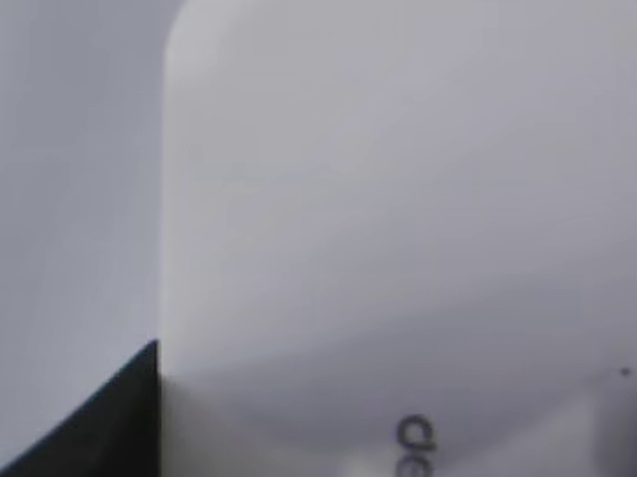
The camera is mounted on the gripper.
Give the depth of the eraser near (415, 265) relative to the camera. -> 10.5 cm.
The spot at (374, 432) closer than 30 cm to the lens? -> Yes.
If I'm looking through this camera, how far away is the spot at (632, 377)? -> 10.3 cm.
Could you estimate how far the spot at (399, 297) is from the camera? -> 10.5 cm.
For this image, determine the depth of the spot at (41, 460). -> 9.0 cm.
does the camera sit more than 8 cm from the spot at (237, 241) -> Yes.
